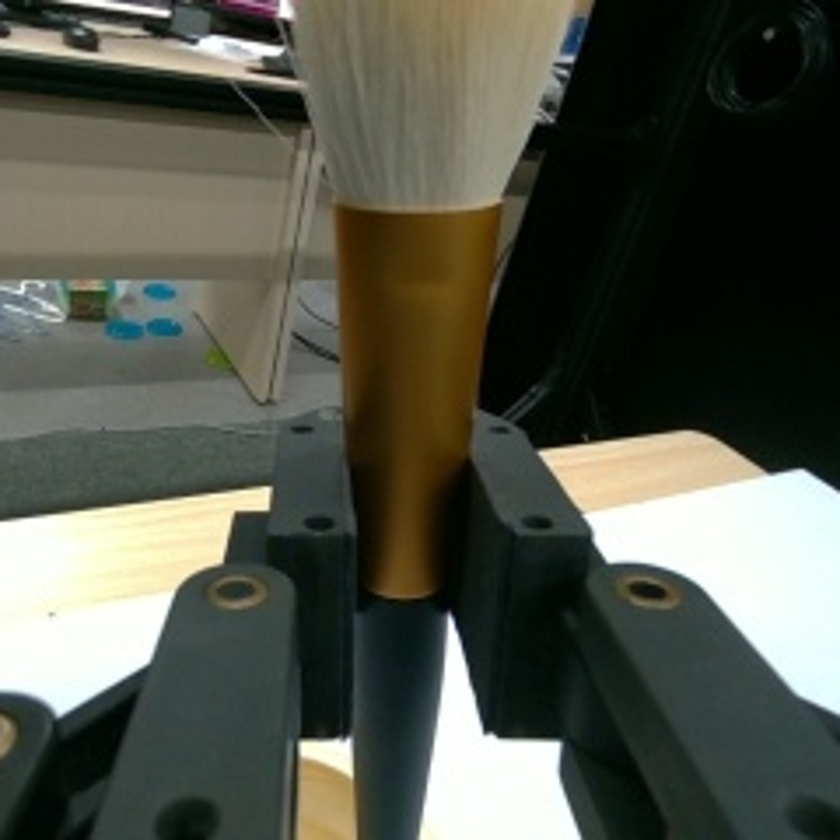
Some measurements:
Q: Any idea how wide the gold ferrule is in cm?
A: About 1.5 centimeters
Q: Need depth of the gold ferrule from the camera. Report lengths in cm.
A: About 7.8 centimeters
